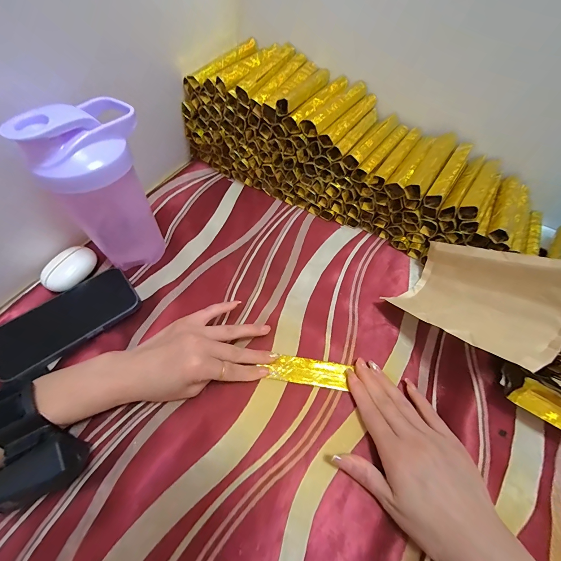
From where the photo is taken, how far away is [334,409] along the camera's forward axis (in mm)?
282

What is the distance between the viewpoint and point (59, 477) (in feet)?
0.71

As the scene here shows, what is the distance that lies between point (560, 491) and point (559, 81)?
508 mm

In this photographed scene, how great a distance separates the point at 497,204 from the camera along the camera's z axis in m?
0.36

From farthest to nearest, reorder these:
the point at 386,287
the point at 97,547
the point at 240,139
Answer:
1. the point at 240,139
2. the point at 386,287
3. the point at 97,547

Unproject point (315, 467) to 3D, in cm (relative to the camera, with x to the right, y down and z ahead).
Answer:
(3.1, 16.9, 25.4)

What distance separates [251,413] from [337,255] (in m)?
0.23

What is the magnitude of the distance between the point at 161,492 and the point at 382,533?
0.19 m

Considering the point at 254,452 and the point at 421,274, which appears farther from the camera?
the point at 421,274

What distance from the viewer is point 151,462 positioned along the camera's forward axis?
249 mm

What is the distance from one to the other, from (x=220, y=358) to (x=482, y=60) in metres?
0.58

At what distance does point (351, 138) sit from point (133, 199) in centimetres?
28.3

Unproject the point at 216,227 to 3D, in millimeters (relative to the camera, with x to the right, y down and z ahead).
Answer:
(-94, -77, 412)

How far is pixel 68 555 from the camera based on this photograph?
21.5 cm

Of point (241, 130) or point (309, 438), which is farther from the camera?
point (241, 130)

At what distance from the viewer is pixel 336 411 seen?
281 millimetres

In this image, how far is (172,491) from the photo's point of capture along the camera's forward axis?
9.47 inches

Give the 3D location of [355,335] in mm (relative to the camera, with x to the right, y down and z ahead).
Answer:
(86, 63, 321)

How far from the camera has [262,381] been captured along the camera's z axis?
293mm

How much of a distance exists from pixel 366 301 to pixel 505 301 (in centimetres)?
13.8

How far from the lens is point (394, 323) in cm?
33.2

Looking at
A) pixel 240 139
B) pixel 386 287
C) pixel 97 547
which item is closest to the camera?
pixel 97 547
